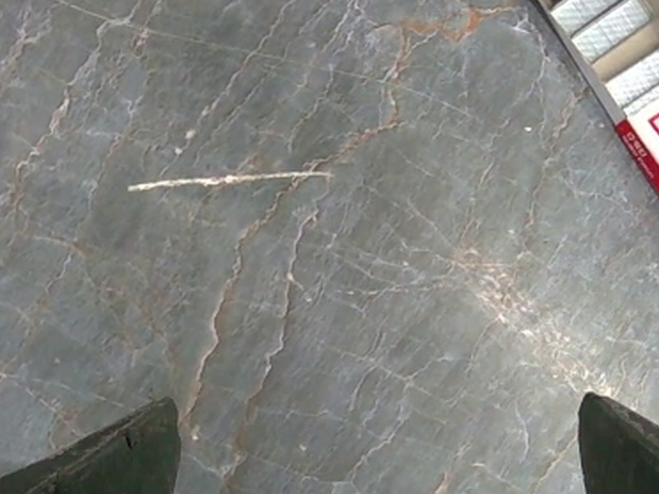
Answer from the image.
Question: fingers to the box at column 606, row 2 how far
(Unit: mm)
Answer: 202 millimeters

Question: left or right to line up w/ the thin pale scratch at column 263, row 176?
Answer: Left

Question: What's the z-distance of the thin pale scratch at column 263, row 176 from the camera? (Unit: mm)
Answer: 244 millimeters

